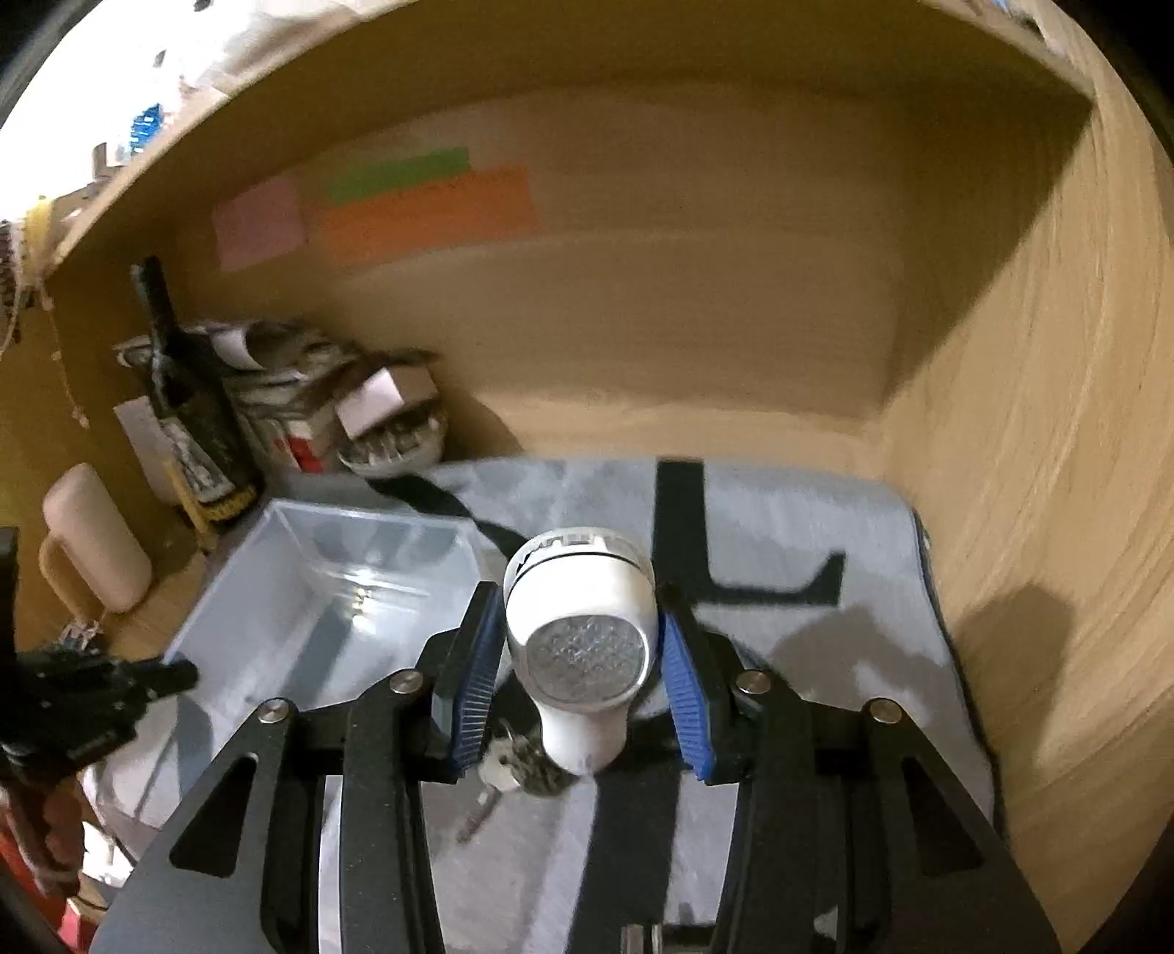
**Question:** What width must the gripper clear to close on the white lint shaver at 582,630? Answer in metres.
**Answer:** Looks like 0.036 metres.

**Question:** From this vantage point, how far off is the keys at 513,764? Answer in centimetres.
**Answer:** It's 20.5 centimetres away.

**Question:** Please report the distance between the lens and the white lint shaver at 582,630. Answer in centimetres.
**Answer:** The white lint shaver at 582,630 sits about 10.4 centimetres away.

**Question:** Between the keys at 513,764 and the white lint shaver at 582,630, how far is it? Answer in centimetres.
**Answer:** 15.5 centimetres or so.

